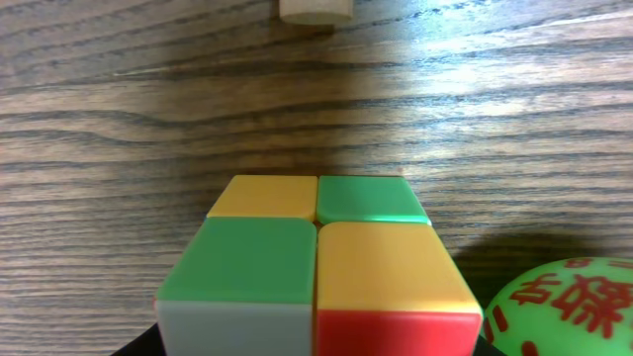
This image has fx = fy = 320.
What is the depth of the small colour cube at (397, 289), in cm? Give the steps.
True size ~ 2.4 cm
Edges: (317, 289), (469, 289)
Apparent size = 469 - 317 = 152 px
Depth = focal length * true size / apparent size = 320 * 2.4 / 152 = 5.1 cm
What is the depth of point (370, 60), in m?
0.080
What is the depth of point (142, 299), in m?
0.116
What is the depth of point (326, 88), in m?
0.083
